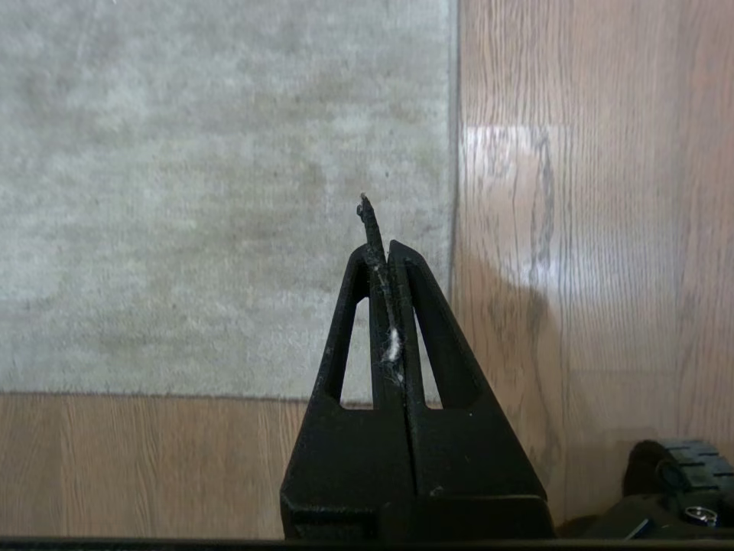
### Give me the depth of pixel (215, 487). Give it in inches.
around 23.8in

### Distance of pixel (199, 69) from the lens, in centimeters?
around 60.0cm

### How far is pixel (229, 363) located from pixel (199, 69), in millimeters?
around 364mm

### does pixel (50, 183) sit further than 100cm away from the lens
no

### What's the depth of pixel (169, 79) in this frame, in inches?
around 23.6in

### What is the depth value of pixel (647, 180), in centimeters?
around 61.1cm

